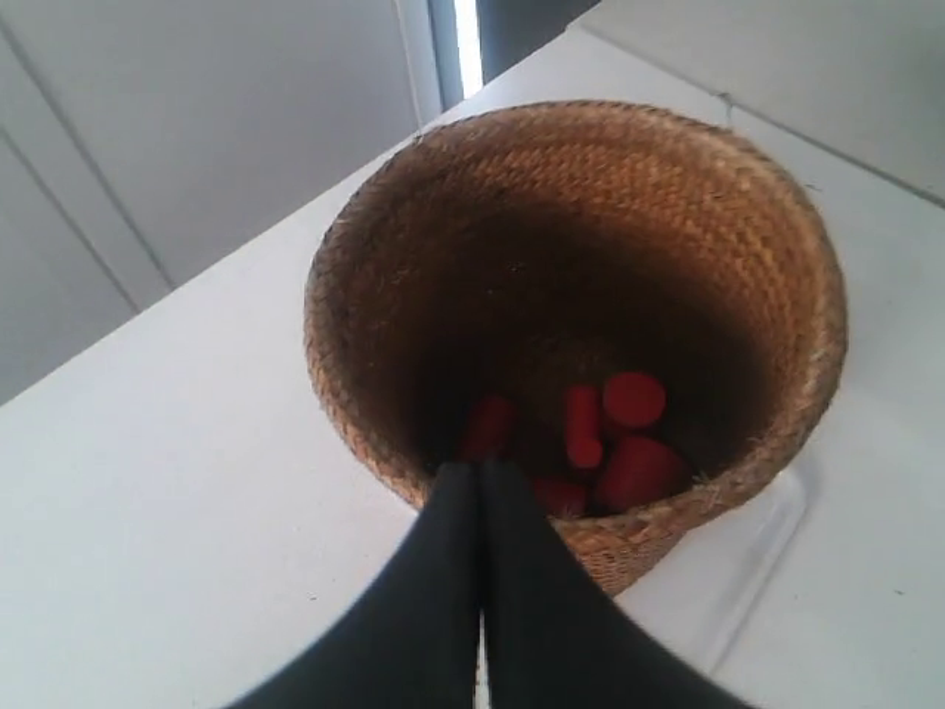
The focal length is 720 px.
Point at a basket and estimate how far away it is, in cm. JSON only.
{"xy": [542, 247], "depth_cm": 51.4}
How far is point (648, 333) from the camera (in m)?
0.538
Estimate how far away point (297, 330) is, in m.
0.690
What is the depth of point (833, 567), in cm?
49.7
